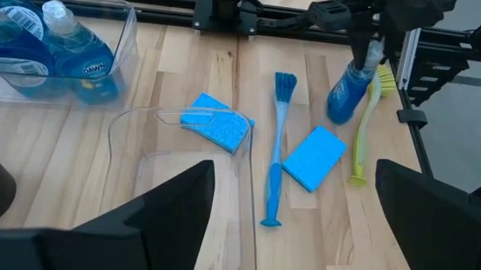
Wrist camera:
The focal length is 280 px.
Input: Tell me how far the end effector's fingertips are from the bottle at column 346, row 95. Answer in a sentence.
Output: The Euclidean distance from the gripper fingertips to the bottle at column 346, row 95 is 36.2 centimetres.
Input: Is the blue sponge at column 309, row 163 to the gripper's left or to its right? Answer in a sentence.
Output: Relative to the gripper, the blue sponge at column 309, row 163 is on the right.
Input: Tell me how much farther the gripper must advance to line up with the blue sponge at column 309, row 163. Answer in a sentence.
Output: The remaining forward travel before the fingers are even with the blue sponge at column 309, row 163 is 30.8 centimetres.
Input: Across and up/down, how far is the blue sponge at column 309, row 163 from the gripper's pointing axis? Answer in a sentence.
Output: The sideways and vertical offset from the gripper's axis to the blue sponge at column 309, row 163 is 4.8 centimetres right and 15.6 centimetres down.
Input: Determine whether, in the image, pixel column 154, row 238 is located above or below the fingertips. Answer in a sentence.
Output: In the image, pixel column 154, row 238 is below the fingertips.
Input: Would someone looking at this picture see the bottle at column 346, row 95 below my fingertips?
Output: No.
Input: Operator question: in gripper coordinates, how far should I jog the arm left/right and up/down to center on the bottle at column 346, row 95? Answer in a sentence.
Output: To center the bottle at column 346, row 95 on the tool axis, the gripper moves 10.6 centimetres right and 5.3 centimetres down.
